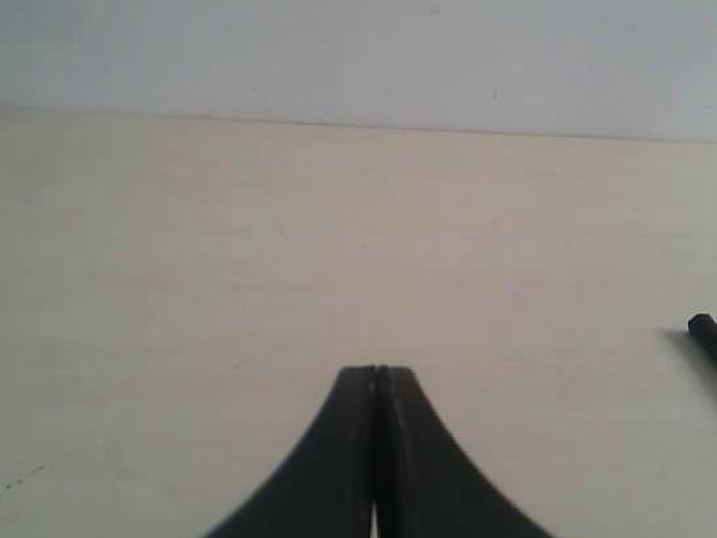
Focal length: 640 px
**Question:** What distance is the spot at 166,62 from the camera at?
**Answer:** around 24.7 in

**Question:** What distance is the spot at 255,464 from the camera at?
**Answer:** around 12.8 in

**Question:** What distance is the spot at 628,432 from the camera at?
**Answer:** around 14.1 in

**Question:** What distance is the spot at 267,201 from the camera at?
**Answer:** around 21.1 in

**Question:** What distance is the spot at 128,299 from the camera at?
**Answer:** around 16.6 in

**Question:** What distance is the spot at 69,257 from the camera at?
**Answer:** around 17.8 in

